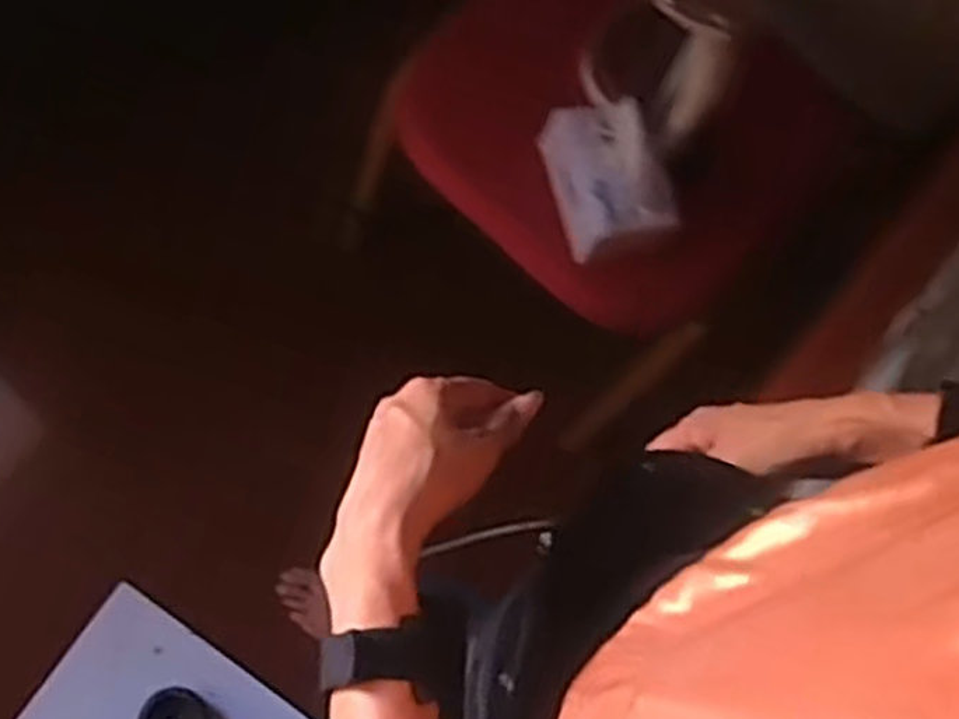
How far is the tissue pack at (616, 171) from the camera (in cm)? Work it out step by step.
Edge pixels: (584, 104), (631, 248)
Actual span ~ 14.9 cm
Span in pixels = sqrt((631 - 584)**2 + (248 - 104)**2) = 151 px
Focal length ~ 1050 px
Depth = focal length * actual span / span in pixels = 1050 * 14.9 / 151 = 103.6 cm
